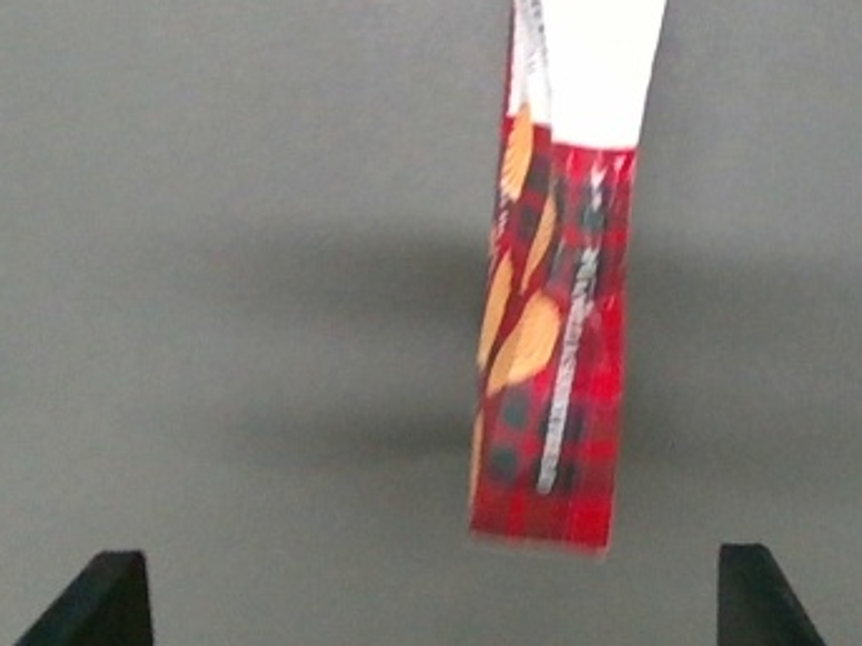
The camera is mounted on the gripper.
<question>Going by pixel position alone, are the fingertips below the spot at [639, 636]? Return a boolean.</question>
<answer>False.</answer>
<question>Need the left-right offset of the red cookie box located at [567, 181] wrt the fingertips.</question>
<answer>Right by 0.03 m.</answer>
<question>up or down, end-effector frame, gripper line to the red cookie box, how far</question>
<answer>Up by 0.05 m.</answer>
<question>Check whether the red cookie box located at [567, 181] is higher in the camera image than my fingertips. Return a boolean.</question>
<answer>True.</answer>
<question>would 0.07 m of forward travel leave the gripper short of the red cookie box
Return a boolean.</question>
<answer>True</answer>
